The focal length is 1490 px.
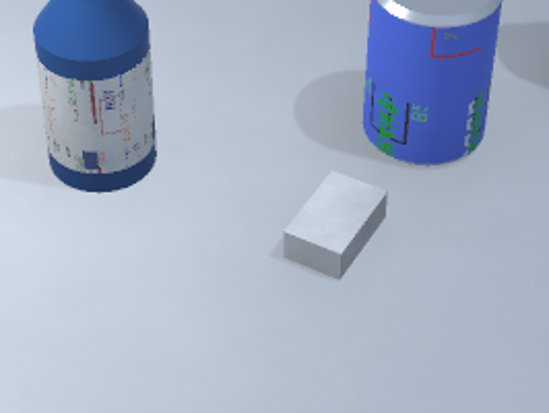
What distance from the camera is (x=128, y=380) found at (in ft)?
2.503

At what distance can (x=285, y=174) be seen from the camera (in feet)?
2.874

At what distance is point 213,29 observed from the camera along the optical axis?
0.977m

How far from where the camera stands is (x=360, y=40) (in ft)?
3.183

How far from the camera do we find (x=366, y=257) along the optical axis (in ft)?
2.715

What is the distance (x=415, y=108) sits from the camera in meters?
0.848
